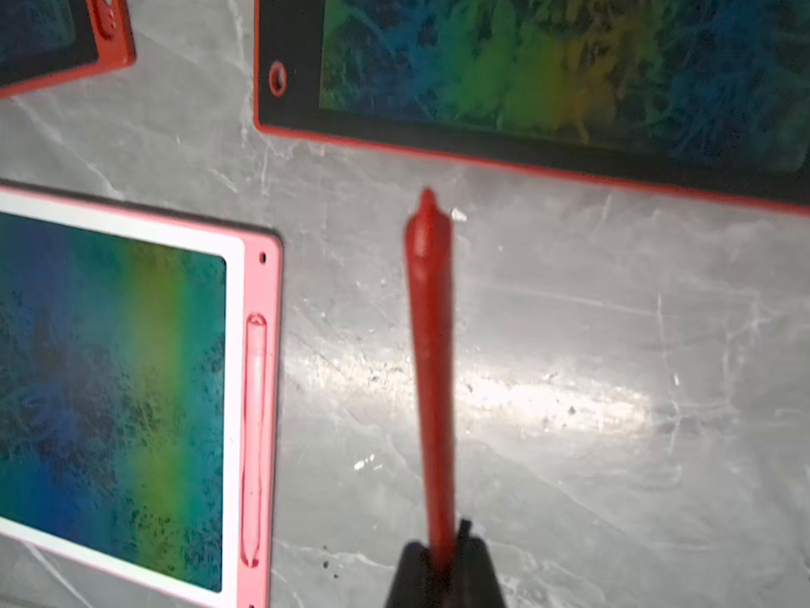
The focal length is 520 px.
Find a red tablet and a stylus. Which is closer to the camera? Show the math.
Red tablet: pixel (648, 5), depth ≈ 16.9 cm
Stylus: pixel (254, 409), depth ≈ 23.9 cm
Depths: 16.9 < 23.9
Closer to the camera: red tablet
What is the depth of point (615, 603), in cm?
21.6
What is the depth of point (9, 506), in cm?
29.6
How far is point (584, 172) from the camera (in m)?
0.184
